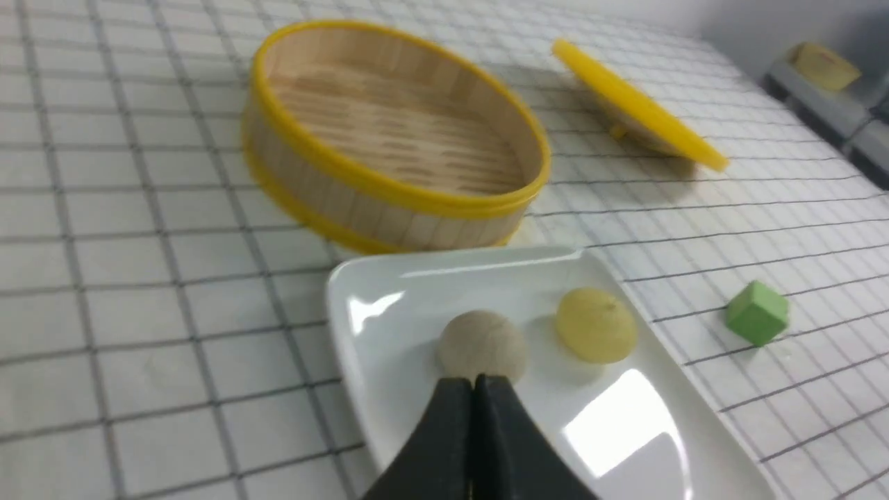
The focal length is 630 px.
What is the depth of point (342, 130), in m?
0.455
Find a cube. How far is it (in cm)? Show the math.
Location: (758, 306)
Opposite edges: (743, 337), (773, 290)
Size in the image = √((773 − 743)² + (337 − 290)²) = 56 px
True size ≈ 4.6 cm
Depth = focal length × true size / size in the image = 630 × 4.6 / 56 = 51.8 cm
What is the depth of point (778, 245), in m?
0.664
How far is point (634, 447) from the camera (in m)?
0.388
